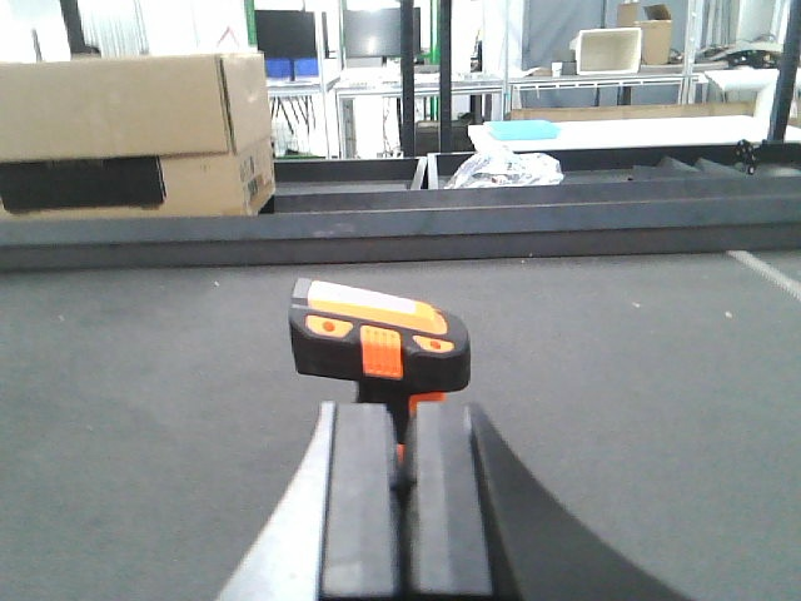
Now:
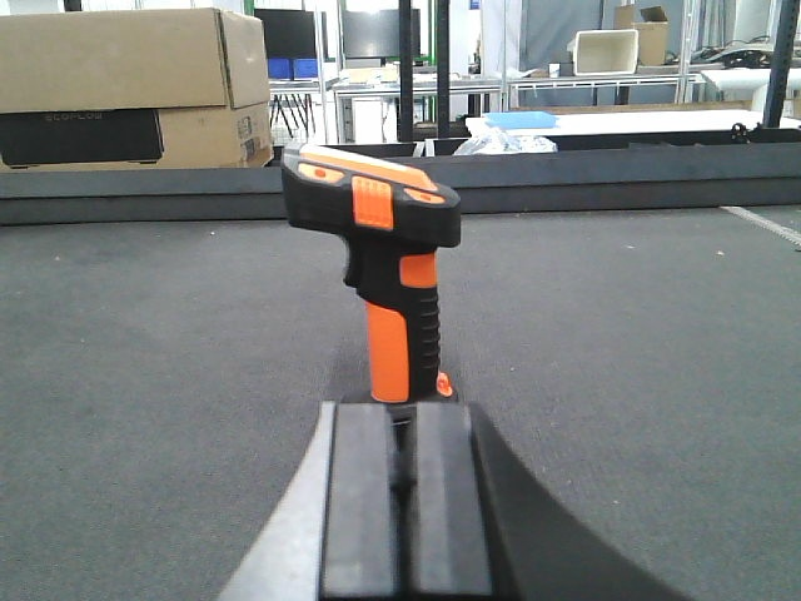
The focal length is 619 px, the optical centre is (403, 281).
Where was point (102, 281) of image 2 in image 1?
[107, 347]
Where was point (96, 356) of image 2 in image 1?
[104, 447]
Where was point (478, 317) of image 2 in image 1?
[486, 398]
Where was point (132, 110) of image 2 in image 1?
[133, 159]
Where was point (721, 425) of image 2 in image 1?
[733, 545]
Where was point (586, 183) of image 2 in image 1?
[591, 229]
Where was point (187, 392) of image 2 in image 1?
[195, 496]
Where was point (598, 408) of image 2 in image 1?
[610, 522]
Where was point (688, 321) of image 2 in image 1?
[698, 405]
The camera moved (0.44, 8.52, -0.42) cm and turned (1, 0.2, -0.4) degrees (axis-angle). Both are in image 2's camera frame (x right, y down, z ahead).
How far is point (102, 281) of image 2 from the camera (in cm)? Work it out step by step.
Same point in image 1: (107, 347)
Lens distortion: small
Without the rotation = (107, 347) rotated by (-1, -0.2, 0.4) degrees = (103, 356)
Shift in y = 356 - 281 = 75 px
Pixels from centre = 356 - 281 = 75 px
Depth = (focal length * move down - pixels from centre * move ahead) / shift = (619 * 8.52 - 75 * (-0.42)) / 75 = (5273.88 - (-31.5)) / 75 = 5305.38 / 75 = 70.7 cm
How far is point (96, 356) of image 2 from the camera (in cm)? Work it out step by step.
Same point in image 1: (104, 447)
Lens distortion: small
Without the rotation = (104, 447) rotated by (-1, -0.2, 0.4) degrees = (99, 457)
Shift in y = 457 - 356 = 101 px
Pixels from centre = 457 - 281 = 176 px
Depth = (focal length * move down - pixels from centre * move ahead) / shift = (619 * 8.52 - 176 * (-0.42)) / 101 = (5273.88 - (-73.92)) / 101 = 5347.8 / 101 = 52.9 cm
